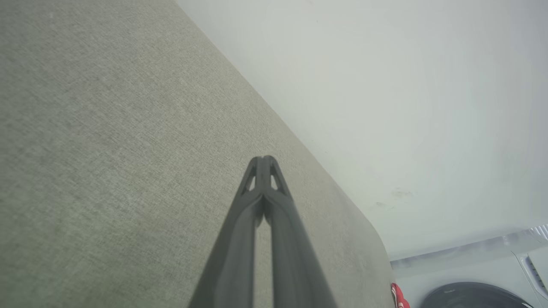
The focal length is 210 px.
Operator: How far apart, point to point, are the point at (349, 116) and the point at (455, 15), in centimetres?
Robot: 35.3
Operator: Looking at this photo, what's the depth of the point at (210, 194), in centimetres?
Robot: 21.0
Operator: Work out how far the point at (102, 39) is from the camera's viewpoint. Measure in centimetres.
Robot: 19.8
